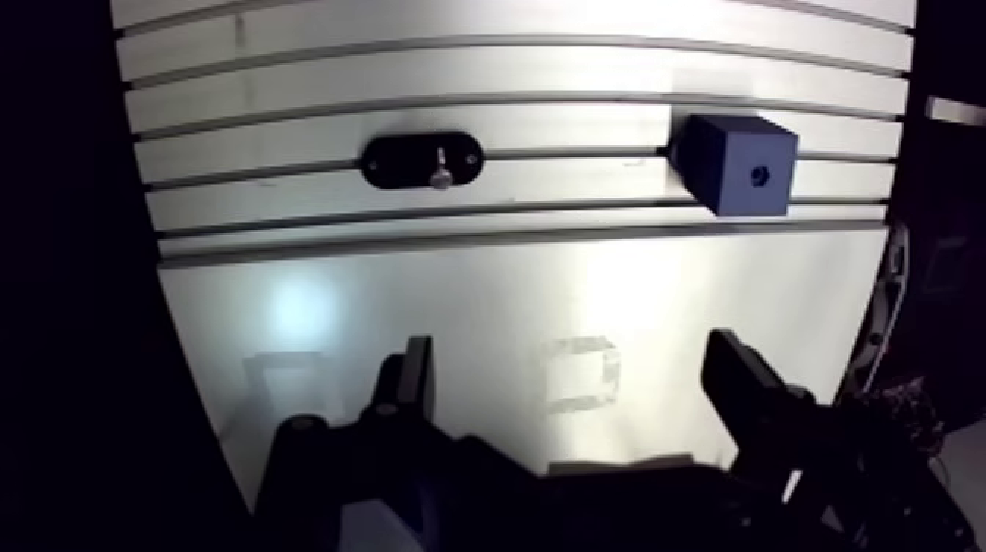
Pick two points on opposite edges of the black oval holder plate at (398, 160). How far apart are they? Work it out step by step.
True size ≈ 10.4 cm
Edge pixels: (359, 164), (482, 157)
Size in pixels = √((482 − 359)² + (164 − 157)²) = 123 px
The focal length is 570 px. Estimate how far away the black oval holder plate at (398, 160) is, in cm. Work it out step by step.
Depth = focal length × true size / size in pixels = 570 × 10.4 / 123 = 48.2 cm
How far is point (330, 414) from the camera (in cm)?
58.7
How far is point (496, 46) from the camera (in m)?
0.432
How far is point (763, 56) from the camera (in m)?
0.445
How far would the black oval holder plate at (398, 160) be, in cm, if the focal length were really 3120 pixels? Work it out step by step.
Depth = focal length × true size / size in pixels = 3120 × 10.4 / 123 = 263.8 cm
